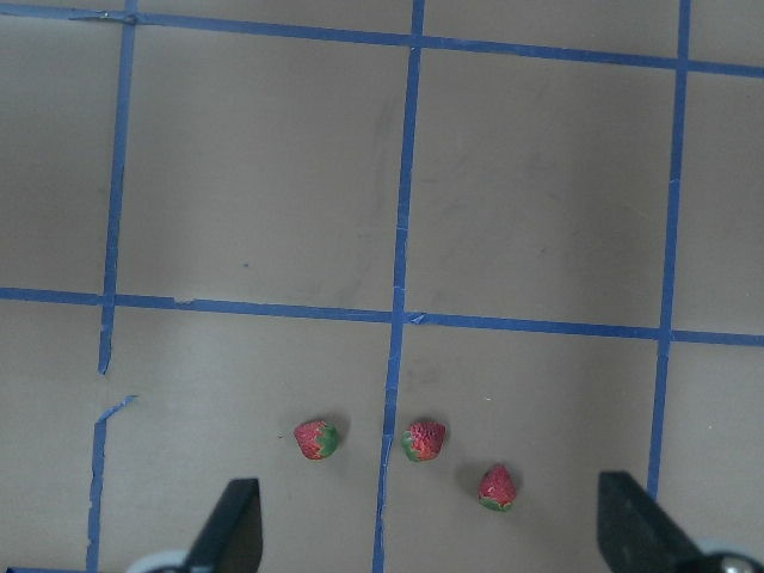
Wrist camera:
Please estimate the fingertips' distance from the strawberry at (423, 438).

About 30 centimetres.

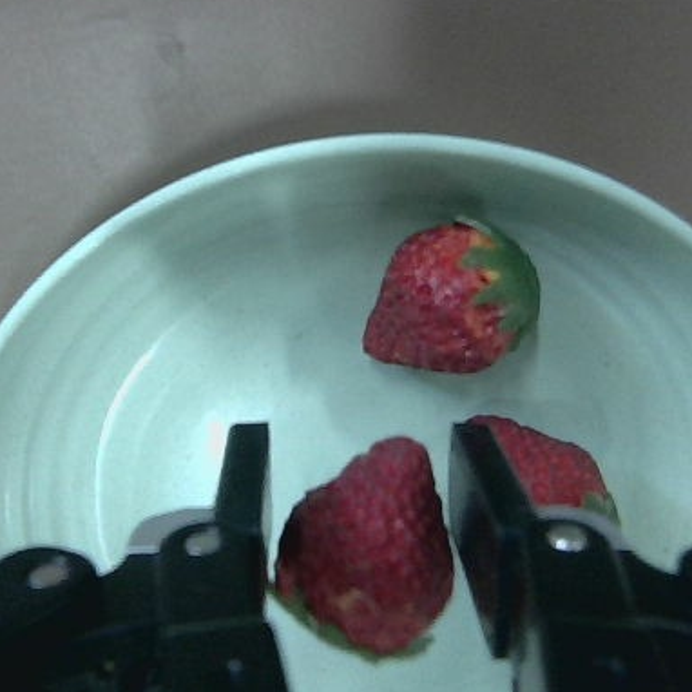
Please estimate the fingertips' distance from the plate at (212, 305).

About 5 centimetres.

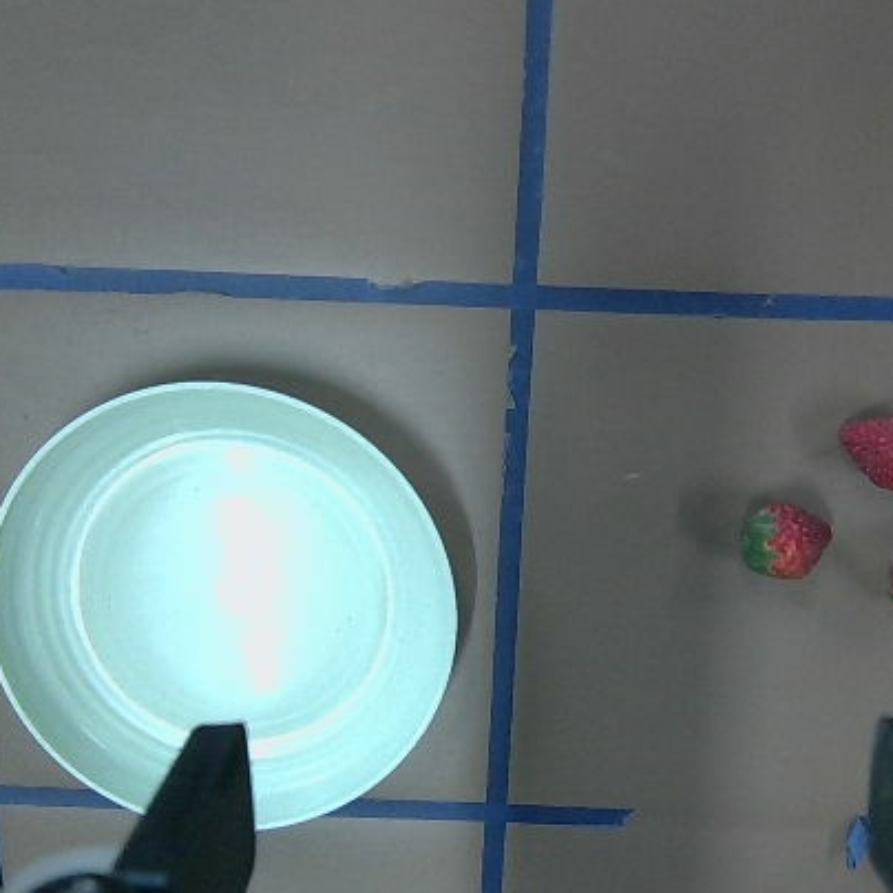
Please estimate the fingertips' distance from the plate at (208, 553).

About 31 centimetres.

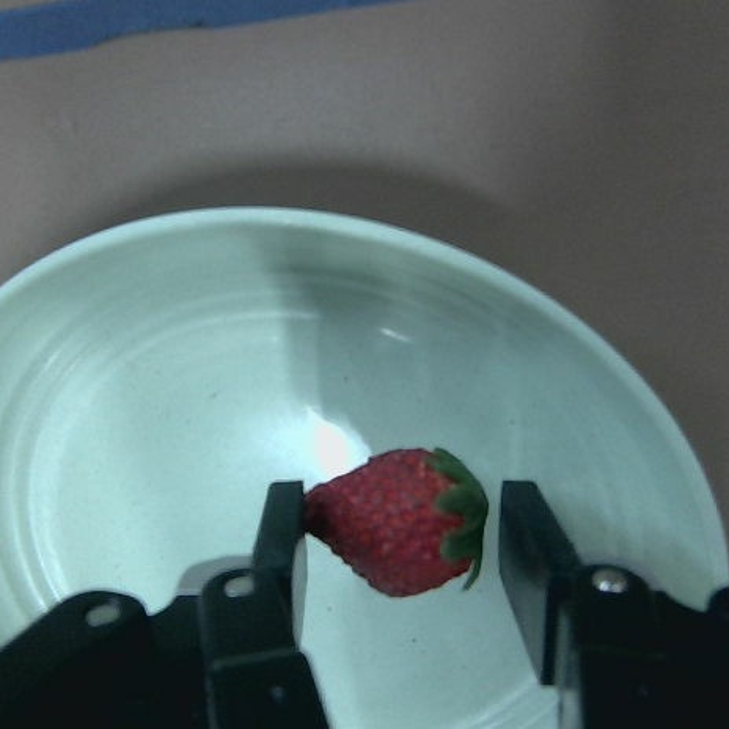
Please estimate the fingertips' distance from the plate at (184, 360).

About 6 centimetres.

